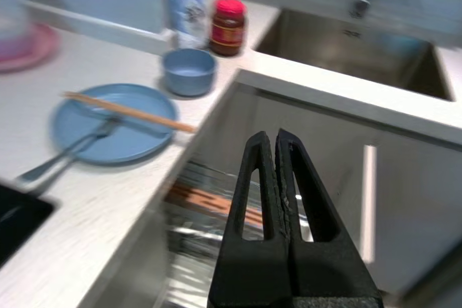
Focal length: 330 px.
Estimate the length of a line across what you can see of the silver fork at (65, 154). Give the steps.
Real size ≈ 17.0 cm
Edge pixels: (24, 181), (119, 119)
Apparent size = √((119 - 24)² + (181 - 119)²) = 113 px
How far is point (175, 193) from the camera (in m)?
0.823
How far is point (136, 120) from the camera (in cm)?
56.8
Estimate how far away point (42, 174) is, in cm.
47.9
